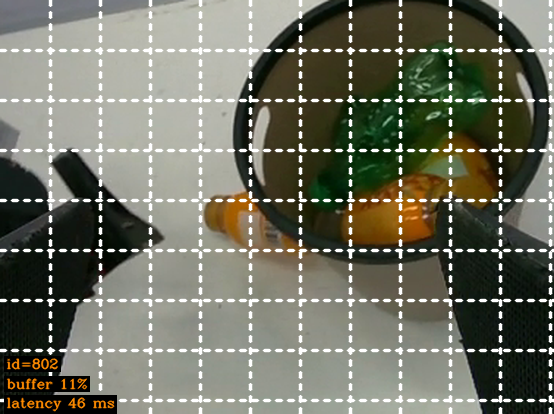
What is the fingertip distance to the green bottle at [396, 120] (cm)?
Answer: Around 25.5 cm to the green bottle at [396, 120].
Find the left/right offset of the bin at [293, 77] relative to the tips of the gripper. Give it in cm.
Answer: About 1.9 cm to the right.
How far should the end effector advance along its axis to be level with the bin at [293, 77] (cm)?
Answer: Still 22.0 cm.
